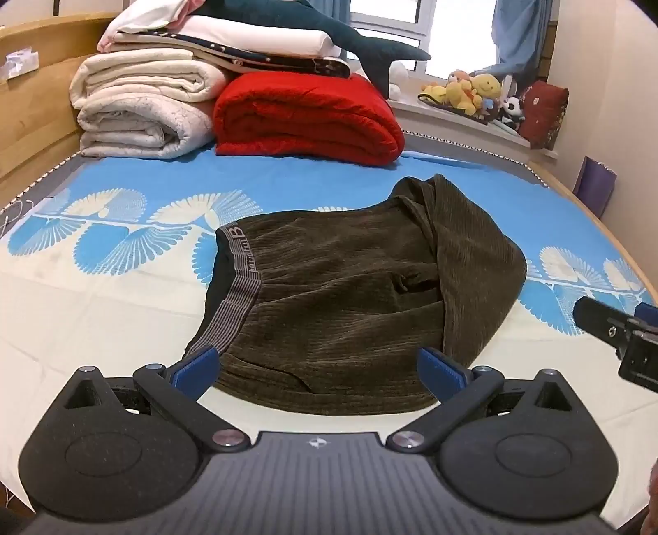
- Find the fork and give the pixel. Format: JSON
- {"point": null}
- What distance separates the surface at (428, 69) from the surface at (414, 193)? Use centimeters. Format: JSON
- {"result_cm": 181.1}
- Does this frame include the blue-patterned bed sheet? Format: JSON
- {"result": true}
